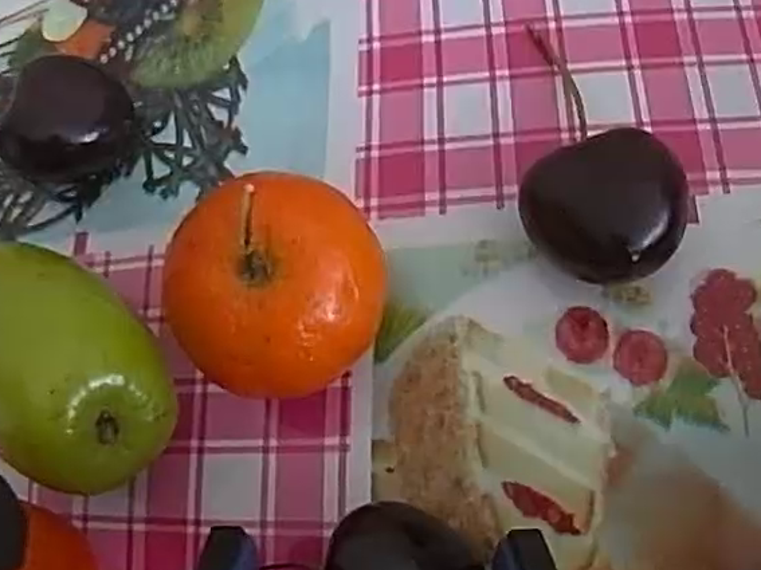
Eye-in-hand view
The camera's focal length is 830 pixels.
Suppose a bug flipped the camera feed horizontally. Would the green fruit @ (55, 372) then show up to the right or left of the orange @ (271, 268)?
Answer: right
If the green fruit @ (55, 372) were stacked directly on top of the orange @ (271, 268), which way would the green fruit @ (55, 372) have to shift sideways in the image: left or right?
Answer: right
